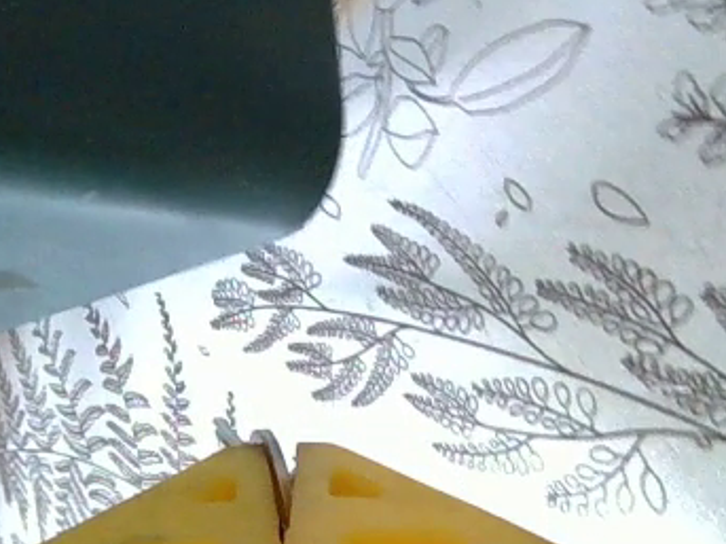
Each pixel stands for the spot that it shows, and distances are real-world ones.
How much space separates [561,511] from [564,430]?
11 millimetres

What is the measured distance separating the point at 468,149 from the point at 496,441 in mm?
39

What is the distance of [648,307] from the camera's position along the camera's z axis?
0.318ft

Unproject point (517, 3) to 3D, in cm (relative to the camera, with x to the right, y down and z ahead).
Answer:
(1.9, -3.3, 10.0)

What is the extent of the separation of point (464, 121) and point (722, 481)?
51 mm

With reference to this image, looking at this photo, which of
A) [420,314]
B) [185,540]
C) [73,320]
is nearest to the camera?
[185,540]

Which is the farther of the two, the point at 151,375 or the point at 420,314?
the point at 151,375

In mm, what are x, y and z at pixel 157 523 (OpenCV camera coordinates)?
(-18, 22, 75)

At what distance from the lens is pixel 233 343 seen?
0.155 meters

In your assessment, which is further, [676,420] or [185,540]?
[676,420]

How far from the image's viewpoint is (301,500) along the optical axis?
0.259 feet

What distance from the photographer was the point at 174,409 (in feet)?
0.574

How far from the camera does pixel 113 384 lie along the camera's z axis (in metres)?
0.194

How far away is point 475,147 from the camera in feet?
0.357

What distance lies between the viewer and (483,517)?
78 millimetres

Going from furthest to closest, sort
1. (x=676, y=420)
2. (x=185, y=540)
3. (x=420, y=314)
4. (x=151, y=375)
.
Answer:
(x=151, y=375) > (x=420, y=314) > (x=676, y=420) > (x=185, y=540)

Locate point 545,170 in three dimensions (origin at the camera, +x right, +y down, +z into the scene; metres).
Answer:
(0.022, -0.013, 0.102)

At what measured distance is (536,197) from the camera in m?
0.104

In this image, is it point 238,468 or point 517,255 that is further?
point 517,255

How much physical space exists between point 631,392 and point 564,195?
0.024 meters

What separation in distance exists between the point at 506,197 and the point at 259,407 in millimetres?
68

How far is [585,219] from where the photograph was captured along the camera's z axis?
0.100m
